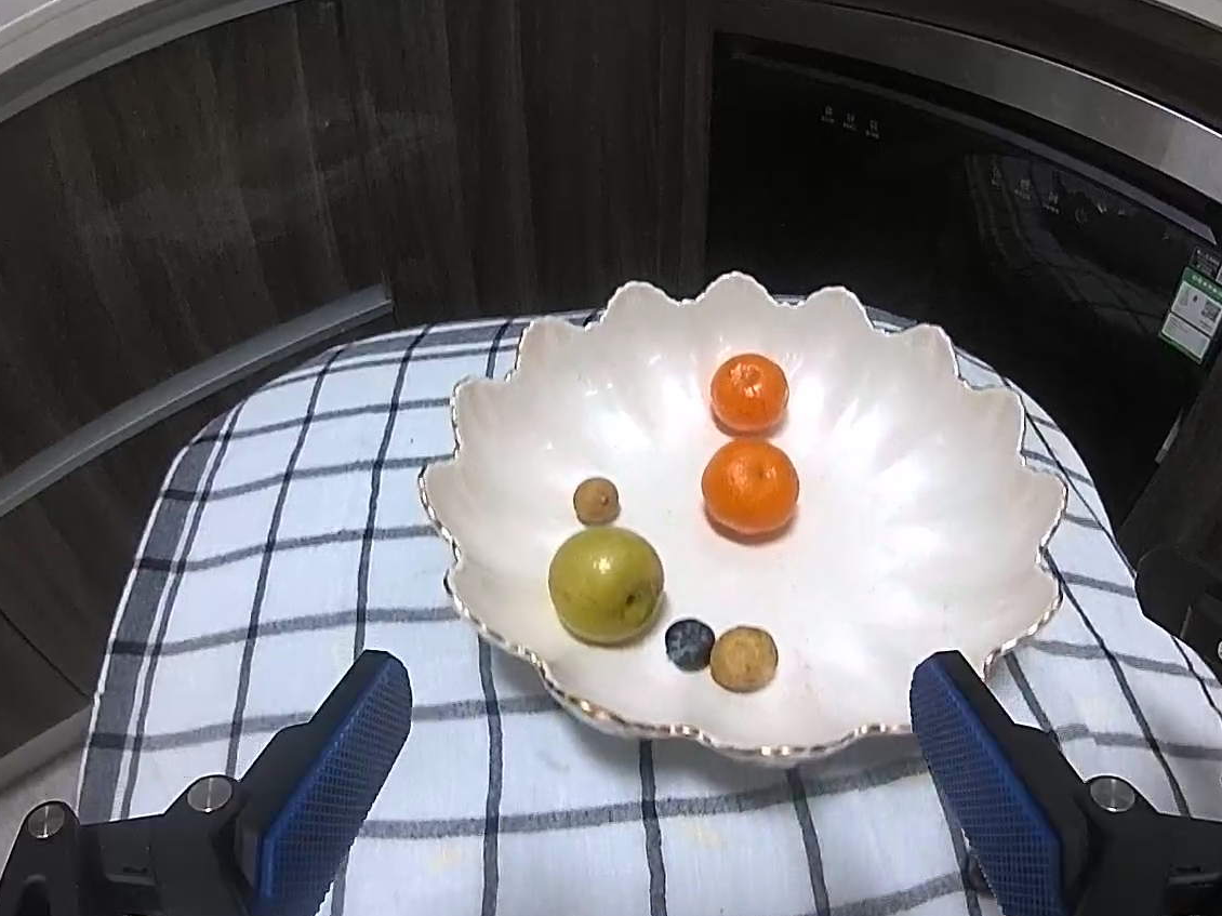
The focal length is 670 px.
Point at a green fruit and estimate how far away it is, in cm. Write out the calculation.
Location: (605, 575)
Opposite edges: (606, 527), (606, 644)
Size in pixels = 644 − 527 = 117 px
True size ≈ 4.7 cm
Distance from the camera = focal length × true size ÷ size in pixels = 670 × 4.7 ÷ 117 = 26.9 cm
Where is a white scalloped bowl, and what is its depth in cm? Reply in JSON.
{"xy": [905, 556], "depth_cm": 31.2}
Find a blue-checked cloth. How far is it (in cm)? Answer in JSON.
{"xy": [545, 912], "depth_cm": 20.2}
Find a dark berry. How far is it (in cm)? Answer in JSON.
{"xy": [689, 638], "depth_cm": 26.9}
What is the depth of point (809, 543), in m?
0.322
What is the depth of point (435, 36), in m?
0.494
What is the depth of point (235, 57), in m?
0.389
